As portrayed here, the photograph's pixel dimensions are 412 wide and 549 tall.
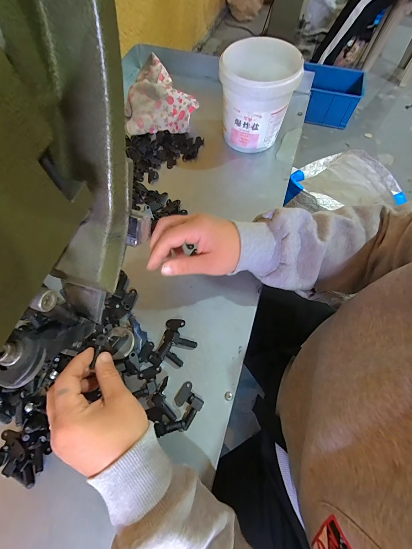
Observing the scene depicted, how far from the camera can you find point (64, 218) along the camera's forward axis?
11.1cm

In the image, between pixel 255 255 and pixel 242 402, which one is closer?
pixel 255 255

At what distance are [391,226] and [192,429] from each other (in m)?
0.33

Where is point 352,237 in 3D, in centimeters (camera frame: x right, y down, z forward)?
(18.0, -4.6, 31.1)

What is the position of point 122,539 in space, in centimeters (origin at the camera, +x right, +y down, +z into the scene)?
(-6.4, 20.5, 19.2)

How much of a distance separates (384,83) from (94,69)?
8.540ft

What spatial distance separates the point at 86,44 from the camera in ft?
0.35

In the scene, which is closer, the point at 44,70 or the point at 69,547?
the point at 44,70

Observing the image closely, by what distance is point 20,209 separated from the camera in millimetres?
89

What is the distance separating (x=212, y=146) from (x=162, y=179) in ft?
0.41

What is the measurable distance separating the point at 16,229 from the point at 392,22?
9.072ft

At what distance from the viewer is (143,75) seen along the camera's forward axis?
0.49 metres

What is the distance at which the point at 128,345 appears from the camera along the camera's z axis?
306mm

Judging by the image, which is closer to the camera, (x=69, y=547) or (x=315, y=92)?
(x=69, y=547)

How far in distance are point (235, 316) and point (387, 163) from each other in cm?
181.6

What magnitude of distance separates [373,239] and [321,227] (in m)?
0.07

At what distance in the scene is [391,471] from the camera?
0.20m

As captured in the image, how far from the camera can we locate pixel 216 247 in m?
0.28

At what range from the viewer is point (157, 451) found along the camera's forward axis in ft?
0.71

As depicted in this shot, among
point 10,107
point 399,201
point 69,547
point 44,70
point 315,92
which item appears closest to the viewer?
point 10,107

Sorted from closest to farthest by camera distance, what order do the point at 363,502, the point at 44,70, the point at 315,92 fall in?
the point at 44,70 → the point at 363,502 → the point at 315,92

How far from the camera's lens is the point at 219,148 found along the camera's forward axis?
47.6 centimetres

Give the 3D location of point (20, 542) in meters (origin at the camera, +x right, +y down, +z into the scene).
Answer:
(-0.186, 0.268, 0.247)
